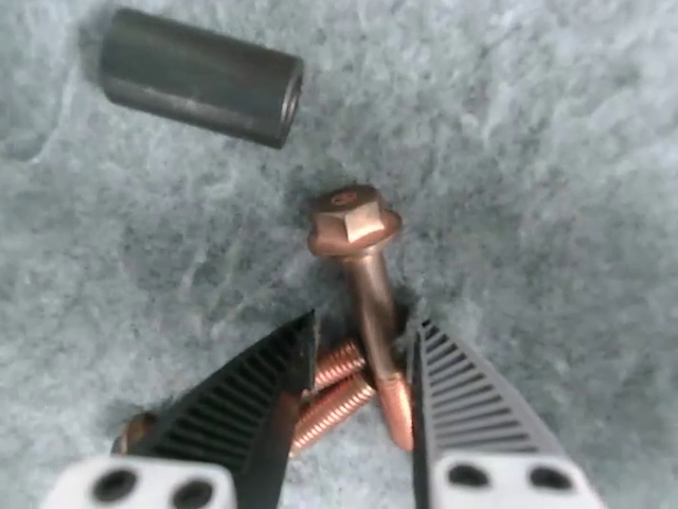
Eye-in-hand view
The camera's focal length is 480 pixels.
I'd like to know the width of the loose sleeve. Approx. 0.016 m
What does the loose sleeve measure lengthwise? Approx. 0.034 m
